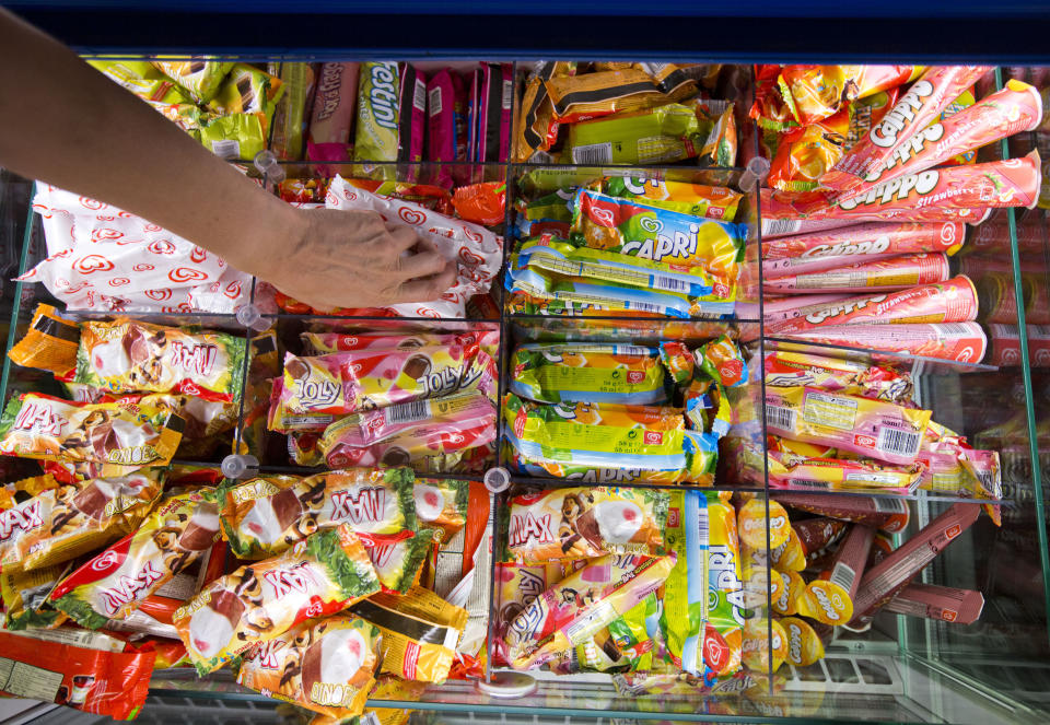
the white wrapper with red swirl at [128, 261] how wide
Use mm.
~81 millimeters.
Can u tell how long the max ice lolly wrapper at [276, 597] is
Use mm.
~144 millimeters.
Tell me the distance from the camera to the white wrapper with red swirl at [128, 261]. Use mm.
~618 millimeters.
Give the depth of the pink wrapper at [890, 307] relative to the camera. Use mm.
~669 millimeters.
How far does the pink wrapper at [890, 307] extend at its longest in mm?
~187 millimeters.
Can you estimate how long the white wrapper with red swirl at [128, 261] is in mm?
~177 millimeters.
